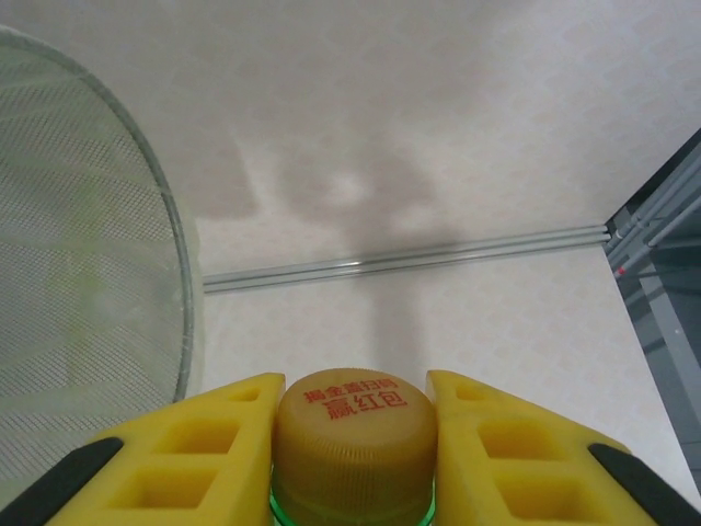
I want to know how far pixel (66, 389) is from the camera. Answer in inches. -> 13.0 in
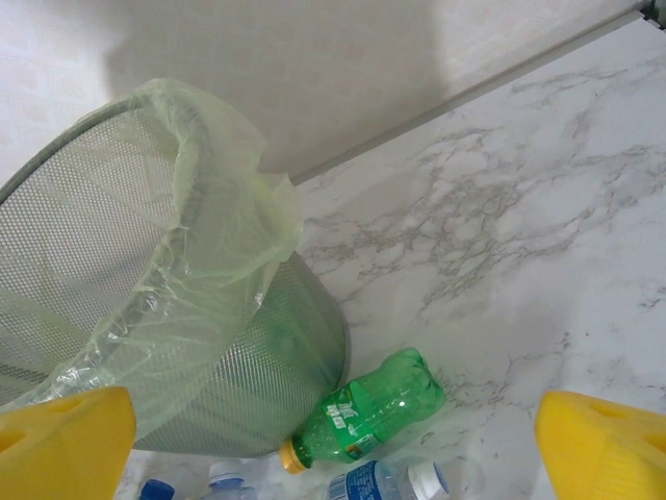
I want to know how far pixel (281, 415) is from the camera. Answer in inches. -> 14.1 in
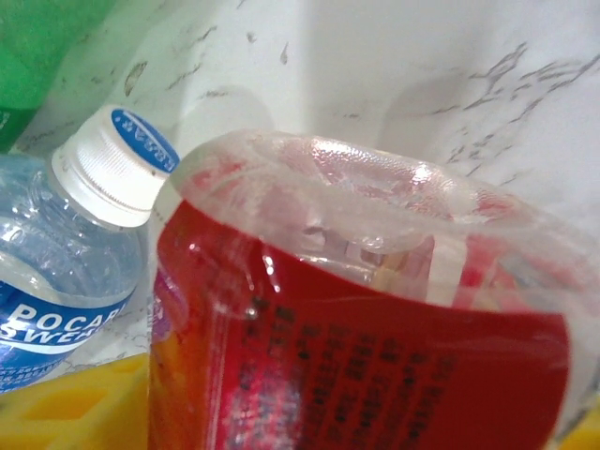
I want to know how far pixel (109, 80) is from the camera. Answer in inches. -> 5.6 in
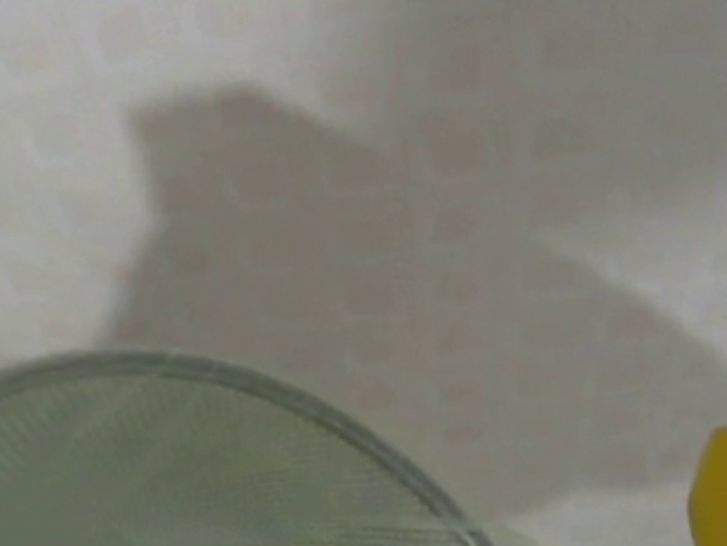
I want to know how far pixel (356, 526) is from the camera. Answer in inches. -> 11.8 in
